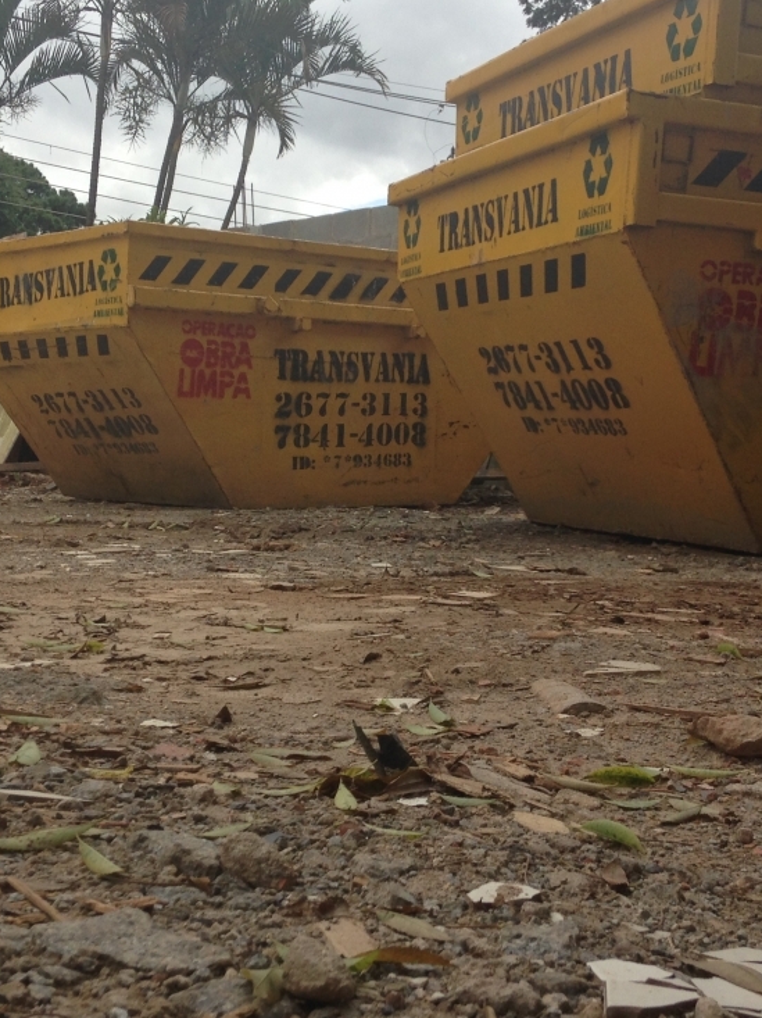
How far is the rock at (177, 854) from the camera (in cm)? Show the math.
Edge pixels: (134, 841), (220, 863)
Real span ≈ 12.1 cm
Span in pixels = √((220 − 134)² + (863 − 841)²) = 89 px
Focal length ≈ 1350 px
Distance = focal length × real span ÷ span in pixels = 1350 × 12.1 ÷ 89 = 183.5 cm
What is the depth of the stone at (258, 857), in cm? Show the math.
Edge pixels: (221, 841), (292, 884)
Real span ≈ 10.8 cm
Span in pixels = √((292 − 221)² + (884 − 841)²) = 83 px
Distance = focal length × real span ÷ span in pixels = 1350 × 10.8 ÷ 83 = 175.7 cm
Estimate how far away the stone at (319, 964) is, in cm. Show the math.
Edge pixels: (282, 982), (356, 982)
Real span ≈ 7.9 cm
Span in pixels = 356 − 282 = 74 px
Distance = focal length × real span ÷ span in pixels = 1350 × 7.9 ÷ 74 = 144.1 cm
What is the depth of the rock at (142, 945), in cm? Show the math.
Edge pixels: (35, 928), (229, 954)
Real span ≈ 22.4 cm
Span in pixels = √((229 − 35)² + (954 − 928)²) = 196 px
Distance = focal length × real span ÷ span in pixels = 1350 × 22.4 ÷ 196 = 154.3 cm
